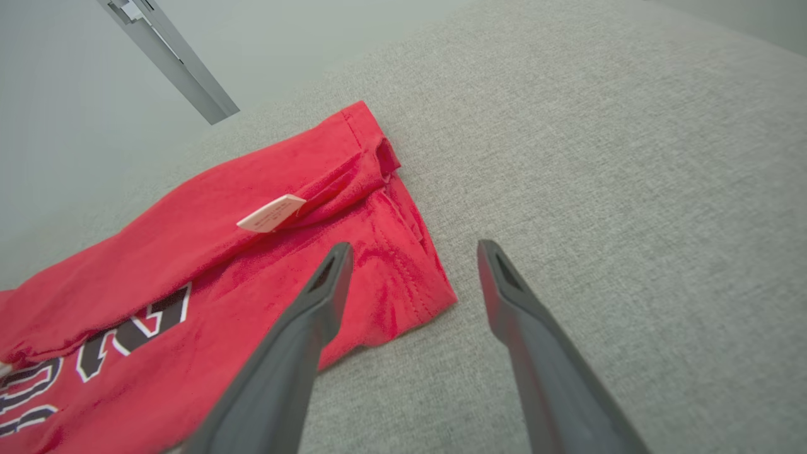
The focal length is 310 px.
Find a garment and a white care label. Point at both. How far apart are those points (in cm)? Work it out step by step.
Garment: pixel (135, 325), depth ~ 17.9 cm
White care label: pixel (270, 215), depth ~ 16.1 cm
Gap in the image plane ~ 11.0 cm
Depth gap = 17.9 - 16.1 = 1.8 cm
Distance = sqrt(gap in the image plane**2 + depth gap**2) = sqrt(11.0**2 + 1.8**2) = 11.1 cm
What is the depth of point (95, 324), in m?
0.182
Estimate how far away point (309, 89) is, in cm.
32.6
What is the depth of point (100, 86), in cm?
55.6
